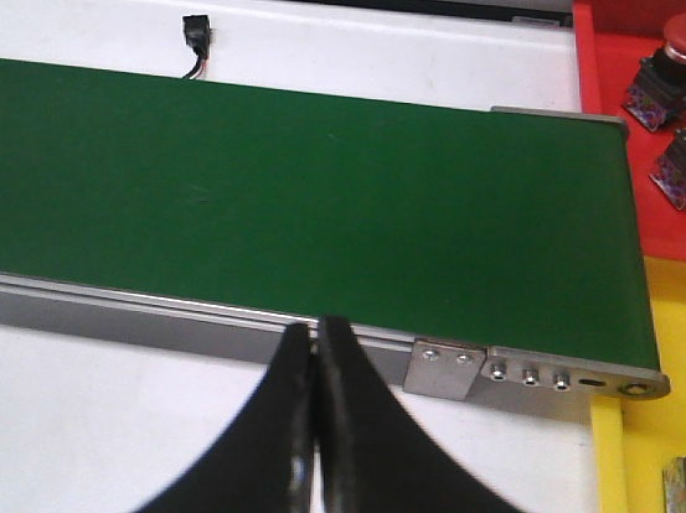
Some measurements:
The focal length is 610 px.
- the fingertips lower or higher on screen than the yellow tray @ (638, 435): higher
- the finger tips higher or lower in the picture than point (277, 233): lower
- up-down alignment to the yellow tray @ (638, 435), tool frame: down by 157 millimetres
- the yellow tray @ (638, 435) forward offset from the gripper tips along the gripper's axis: 162 millimetres
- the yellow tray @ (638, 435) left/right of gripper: right
